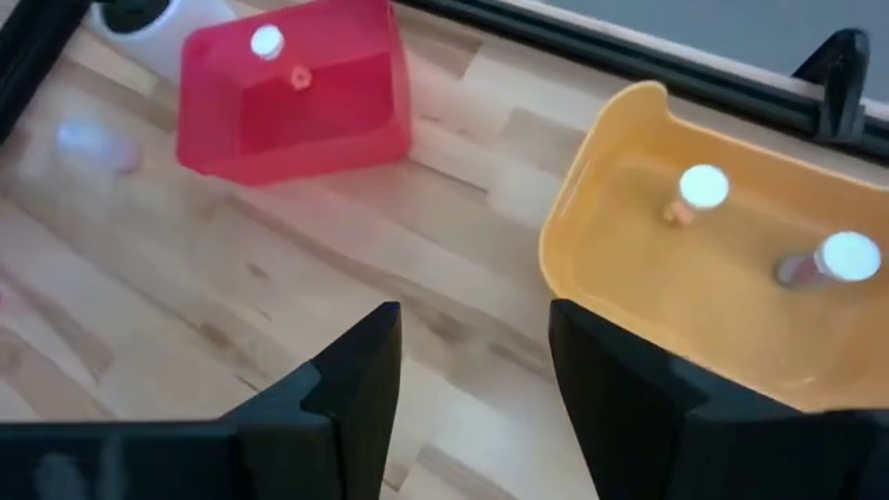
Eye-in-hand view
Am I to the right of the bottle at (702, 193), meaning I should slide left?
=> no
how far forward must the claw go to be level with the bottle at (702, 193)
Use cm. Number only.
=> 16.3
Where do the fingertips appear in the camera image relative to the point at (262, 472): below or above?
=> above
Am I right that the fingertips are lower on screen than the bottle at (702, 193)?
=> yes
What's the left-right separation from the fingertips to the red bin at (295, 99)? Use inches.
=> left: 5.8
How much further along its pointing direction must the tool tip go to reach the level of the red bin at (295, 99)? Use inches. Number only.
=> 13.7
